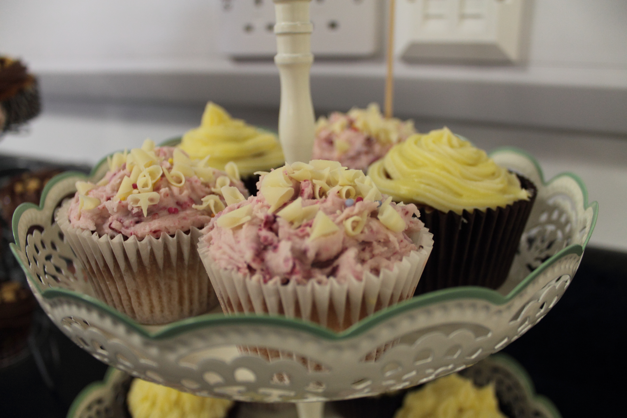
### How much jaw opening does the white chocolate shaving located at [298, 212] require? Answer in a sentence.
It's about 9 mm across.

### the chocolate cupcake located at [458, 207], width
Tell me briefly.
Just about 72 mm.

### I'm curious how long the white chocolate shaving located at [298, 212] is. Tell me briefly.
About 14 mm.

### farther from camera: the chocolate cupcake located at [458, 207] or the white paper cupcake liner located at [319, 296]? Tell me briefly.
Probably the chocolate cupcake.

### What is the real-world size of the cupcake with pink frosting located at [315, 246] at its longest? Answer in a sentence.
I'd guess 77 mm.

